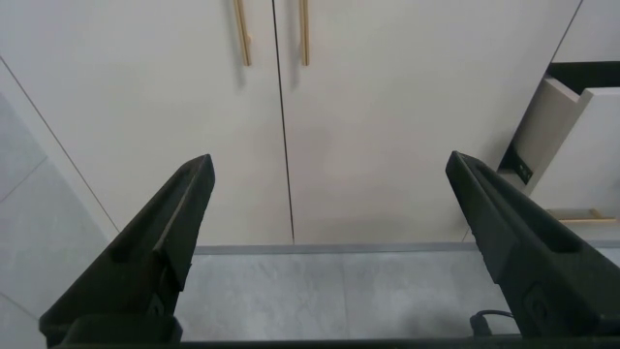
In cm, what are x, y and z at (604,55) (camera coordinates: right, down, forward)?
(41.3, -17.0, 43.3)

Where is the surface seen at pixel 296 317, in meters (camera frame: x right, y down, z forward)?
(-0.026, 0.314, 0.704)

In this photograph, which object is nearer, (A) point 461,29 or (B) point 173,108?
(A) point 461,29

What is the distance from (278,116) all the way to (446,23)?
261mm

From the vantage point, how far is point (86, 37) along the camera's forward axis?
40.6cm

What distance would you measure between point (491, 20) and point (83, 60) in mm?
545

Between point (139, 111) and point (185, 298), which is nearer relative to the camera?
point (139, 111)

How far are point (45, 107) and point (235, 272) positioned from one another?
1.665 feet

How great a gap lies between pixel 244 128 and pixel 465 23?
34.0 cm

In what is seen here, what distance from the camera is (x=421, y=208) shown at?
2.087ft

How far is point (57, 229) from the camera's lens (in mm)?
553

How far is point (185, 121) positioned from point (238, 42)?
0.514ft

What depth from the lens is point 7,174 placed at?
467 millimetres

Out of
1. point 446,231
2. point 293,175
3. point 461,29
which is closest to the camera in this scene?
point 461,29

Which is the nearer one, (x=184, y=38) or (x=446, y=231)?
(x=184, y=38)

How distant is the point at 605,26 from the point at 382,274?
0.600 meters

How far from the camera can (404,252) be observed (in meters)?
0.800

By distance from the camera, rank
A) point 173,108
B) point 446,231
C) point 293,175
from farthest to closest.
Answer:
point 446,231 > point 293,175 > point 173,108

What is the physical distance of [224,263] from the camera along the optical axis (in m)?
0.793

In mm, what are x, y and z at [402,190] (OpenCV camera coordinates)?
(179, 24, 599)

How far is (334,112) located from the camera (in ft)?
1.586

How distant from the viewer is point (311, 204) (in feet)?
2.022

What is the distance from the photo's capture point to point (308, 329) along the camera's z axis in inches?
27.12
